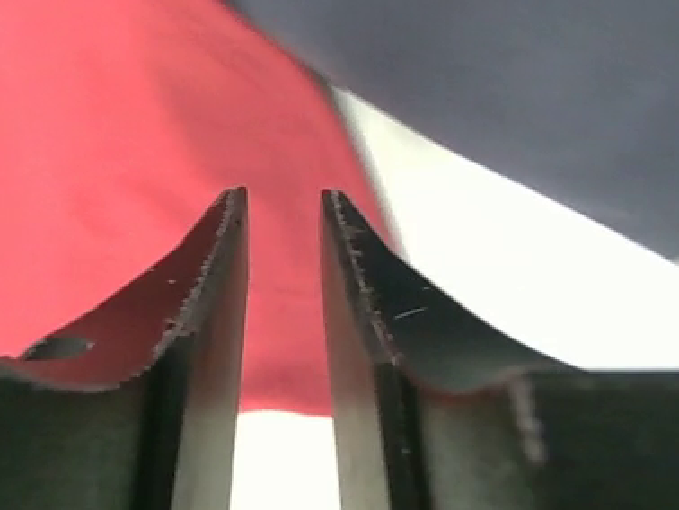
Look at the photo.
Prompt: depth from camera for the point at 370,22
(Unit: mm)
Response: 211mm

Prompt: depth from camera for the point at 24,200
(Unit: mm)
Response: 276mm

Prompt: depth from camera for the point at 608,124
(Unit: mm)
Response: 203mm

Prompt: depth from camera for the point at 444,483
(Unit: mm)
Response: 50mm

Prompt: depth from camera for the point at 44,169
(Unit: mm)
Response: 268mm

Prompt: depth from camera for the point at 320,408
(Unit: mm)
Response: 267mm

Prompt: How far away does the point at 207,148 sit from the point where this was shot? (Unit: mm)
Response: 244mm

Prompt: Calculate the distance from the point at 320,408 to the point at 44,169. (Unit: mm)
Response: 142mm

